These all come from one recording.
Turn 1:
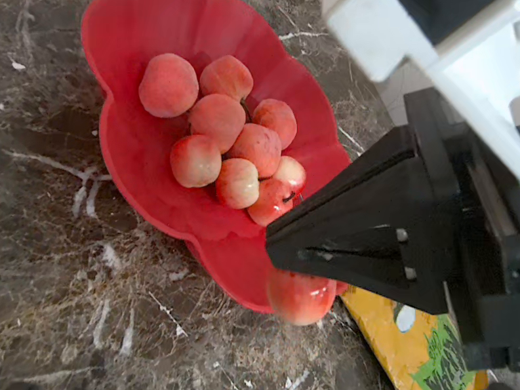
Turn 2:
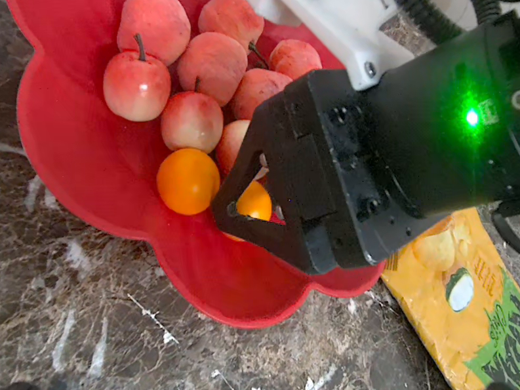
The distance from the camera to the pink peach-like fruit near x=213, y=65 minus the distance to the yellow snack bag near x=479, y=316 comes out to -4.1 inches.
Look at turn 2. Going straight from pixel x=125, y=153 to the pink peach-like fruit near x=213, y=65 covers 2.7 inches.
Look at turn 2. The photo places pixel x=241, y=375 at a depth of 9.7 inches.
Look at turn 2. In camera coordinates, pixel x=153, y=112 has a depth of 9.1 inches.
